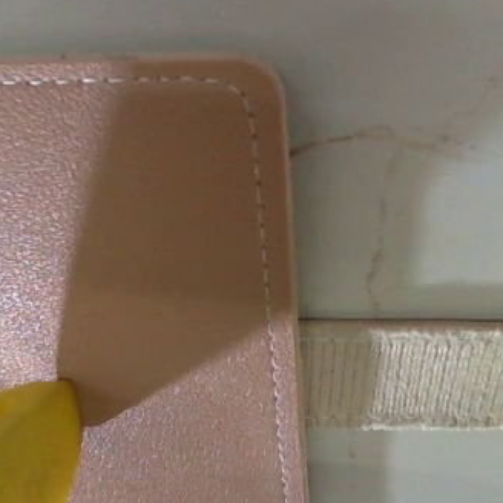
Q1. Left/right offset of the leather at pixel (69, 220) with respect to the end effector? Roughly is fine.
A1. Probably 0.03m left.

